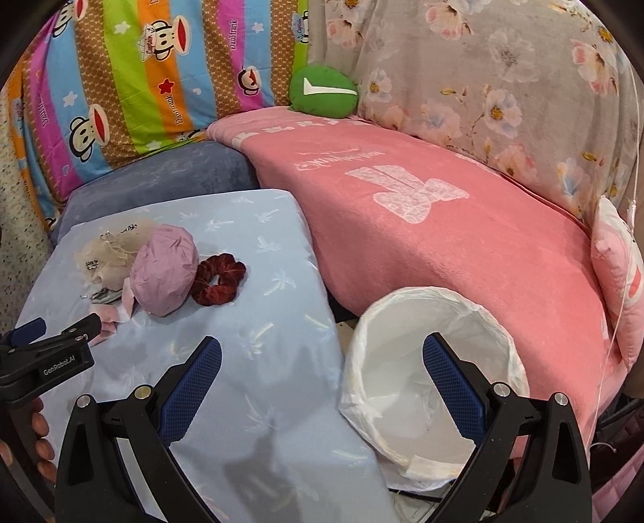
Q1. How far is the spot at (x=298, y=95) from me, looking through this camera? Answer in inches. A rough figure will do.
A1. 40 inches

Q2. Is the gap between the camera and the spot at (x=442, y=360) smaller than 2.1 inches?
A2. No

Q3. Does the spot at (x=294, y=118) appear closer to the camera than the spot at (x=502, y=140) in this picture?
A3. No

Q4. Say how far the spot at (x=307, y=99) is from the spot at (x=294, y=118). Answer in inches. A rough figure will do.
A4. 8 inches

Q5. Checking: how far is the spot at (x=435, y=222) from my camera right now? Answer in inches. A rough figure will do.
A5. 16 inches

Q6. How far away from the viewer does the spot at (x=307, y=99) sit? Answer in inches. A rough figure will do.
A6. 40 inches

Q7. Report the depth value at the spot at (x=151, y=318). Answer in inches. A rough figure will do.
A7. 11 inches

